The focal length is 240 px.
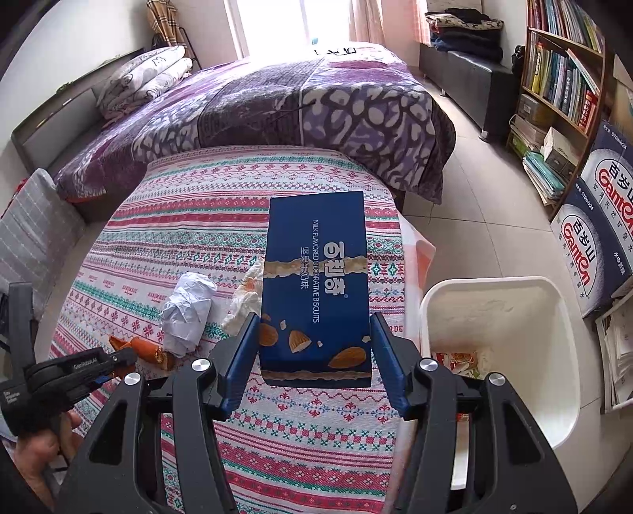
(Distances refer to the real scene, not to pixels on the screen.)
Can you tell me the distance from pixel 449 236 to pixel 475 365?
0.363 m

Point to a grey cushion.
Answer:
[32,233]

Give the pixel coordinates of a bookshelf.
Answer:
[562, 83]

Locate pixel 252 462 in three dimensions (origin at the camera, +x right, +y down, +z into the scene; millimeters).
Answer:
(-59, 187, 159)

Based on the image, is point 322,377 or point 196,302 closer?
point 322,377

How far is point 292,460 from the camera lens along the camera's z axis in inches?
6.19

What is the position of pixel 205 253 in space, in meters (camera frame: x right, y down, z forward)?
(-0.152, -0.007, 0.309)

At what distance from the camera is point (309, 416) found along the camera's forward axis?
0.182 metres

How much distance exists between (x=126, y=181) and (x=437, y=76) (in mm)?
1975

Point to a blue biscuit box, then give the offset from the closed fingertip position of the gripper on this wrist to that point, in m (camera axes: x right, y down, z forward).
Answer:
[317,285], offset (-0.001, -0.023, -0.010)

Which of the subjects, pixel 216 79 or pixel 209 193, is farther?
pixel 216 79

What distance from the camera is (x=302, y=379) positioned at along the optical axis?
0.380 ft

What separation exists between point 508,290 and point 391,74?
566 millimetres

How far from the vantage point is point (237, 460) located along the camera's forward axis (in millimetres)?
161

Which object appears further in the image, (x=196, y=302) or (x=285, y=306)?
(x=196, y=302)

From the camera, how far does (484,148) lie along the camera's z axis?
848mm

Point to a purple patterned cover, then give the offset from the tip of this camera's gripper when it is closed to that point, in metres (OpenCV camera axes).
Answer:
(297, 103), offset (-0.041, -0.358, 0.304)

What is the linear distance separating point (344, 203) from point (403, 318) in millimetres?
143

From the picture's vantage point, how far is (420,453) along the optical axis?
0.041 meters

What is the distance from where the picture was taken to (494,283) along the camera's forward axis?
0.752 feet

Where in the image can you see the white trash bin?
(554, 356)

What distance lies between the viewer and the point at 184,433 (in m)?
0.044
